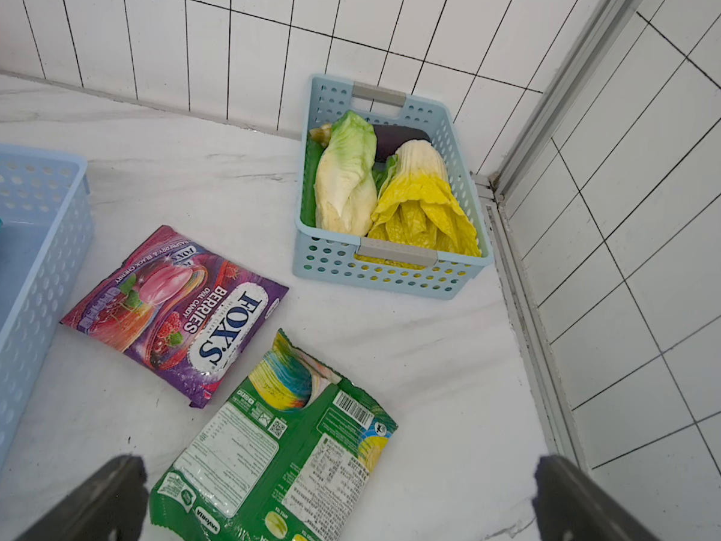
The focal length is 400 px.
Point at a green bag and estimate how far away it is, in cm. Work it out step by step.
Location: (272, 479)
Opposite edges: (208, 425), (340, 533)
Size in pixels = √((340 − 208)² + (533 − 425)²) = 171 px
Actual size ≈ 12.6 cm
Distance = focal length × actual size / size in pixels = 400 × 12.6 / 171 = 29.5 cm
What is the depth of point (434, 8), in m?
0.51
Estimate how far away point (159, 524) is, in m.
0.27
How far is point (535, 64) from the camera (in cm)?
54.9
